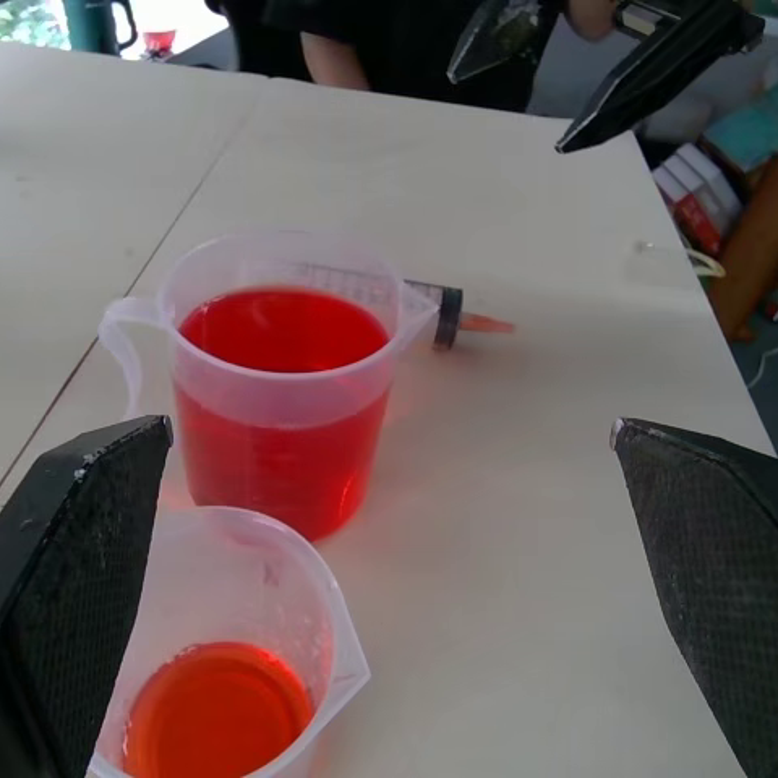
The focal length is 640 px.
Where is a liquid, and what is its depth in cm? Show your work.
Position in the image: (214, 715)
Edges: (130, 709), (312, 709)
Size in the image = 312 - 130 = 182 px
True size ~ 5.9 cm
Distance from the camera = focal length * true size / size in the image = 640 * 5.9 / 182 = 20.7 cm
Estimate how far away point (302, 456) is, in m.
0.238
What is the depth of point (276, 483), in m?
0.247
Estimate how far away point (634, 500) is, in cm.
9.3
